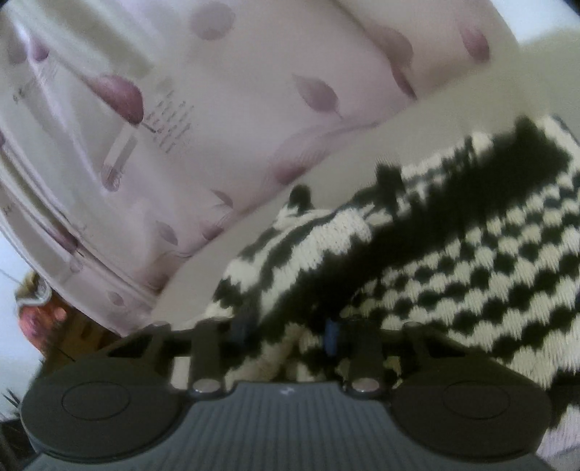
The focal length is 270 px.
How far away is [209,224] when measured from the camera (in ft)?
2.085

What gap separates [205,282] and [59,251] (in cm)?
84.1

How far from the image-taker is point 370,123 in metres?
0.426

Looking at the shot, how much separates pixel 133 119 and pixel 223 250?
31.5 cm

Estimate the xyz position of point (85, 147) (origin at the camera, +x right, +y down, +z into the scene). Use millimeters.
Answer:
(-513, -235, 524)

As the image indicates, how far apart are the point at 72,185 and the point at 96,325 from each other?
25.62 inches

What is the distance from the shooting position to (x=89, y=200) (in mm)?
593

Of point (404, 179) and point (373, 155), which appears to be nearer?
point (404, 179)

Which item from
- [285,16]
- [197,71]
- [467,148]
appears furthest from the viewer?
[197,71]

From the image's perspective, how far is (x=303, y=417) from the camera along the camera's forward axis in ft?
0.160

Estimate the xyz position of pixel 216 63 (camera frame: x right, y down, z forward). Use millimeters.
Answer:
(-116, -297, 378)

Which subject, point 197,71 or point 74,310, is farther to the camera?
point 74,310

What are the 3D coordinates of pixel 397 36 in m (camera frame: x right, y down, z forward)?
(0.169, -0.302, 0.290)

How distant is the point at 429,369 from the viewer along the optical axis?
56mm

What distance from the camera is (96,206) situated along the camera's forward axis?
0.607 meters

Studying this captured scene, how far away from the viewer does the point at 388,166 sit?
279mm

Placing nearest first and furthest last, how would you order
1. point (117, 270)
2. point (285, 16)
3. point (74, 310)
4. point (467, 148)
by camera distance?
point (467, 148) → point (285, 16) → point (117, 270) → point (74, 310)

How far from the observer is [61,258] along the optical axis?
855 mm

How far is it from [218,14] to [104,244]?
64.9cm

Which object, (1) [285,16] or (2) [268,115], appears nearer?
(1) [285,16]

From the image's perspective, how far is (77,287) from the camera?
0.874m

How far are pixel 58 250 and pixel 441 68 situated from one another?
52.24 inches

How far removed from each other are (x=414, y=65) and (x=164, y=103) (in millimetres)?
422
